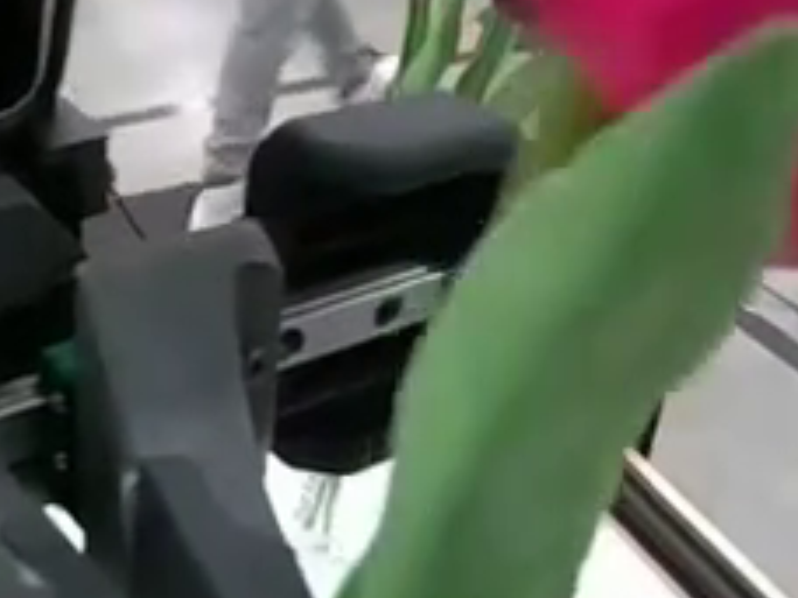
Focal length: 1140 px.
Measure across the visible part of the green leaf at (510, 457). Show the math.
Physical span: about 1.6 cm
Edges: (401, 401), (603, 505)
Span in pixels = sqrt((603 - 401)^2 + (505 - 401)^2) = 227 px
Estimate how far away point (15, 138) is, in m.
0.160
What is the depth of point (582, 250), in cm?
6.8
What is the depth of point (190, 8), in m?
3.672
